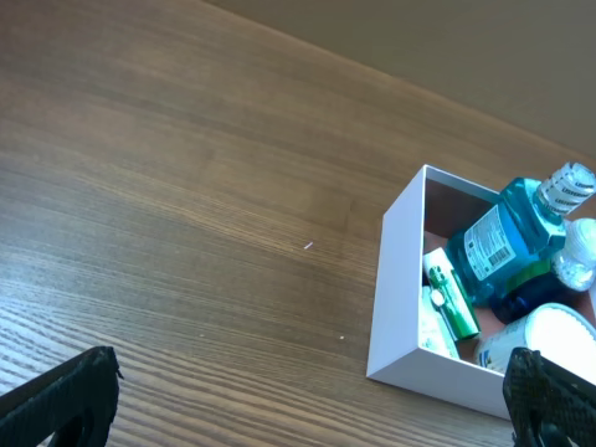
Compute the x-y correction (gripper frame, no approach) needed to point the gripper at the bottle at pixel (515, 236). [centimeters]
18.1 to the right, then 9.6 down
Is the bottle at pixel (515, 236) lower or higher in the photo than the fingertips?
higher
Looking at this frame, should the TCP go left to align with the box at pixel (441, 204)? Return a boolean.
false
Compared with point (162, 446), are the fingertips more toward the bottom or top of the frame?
top
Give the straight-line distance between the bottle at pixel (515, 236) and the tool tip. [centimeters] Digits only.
32.1
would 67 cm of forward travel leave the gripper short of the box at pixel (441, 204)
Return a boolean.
false
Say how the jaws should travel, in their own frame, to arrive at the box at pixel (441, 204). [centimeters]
13.7 to the right, then 10.0 down, then 33.0 forward
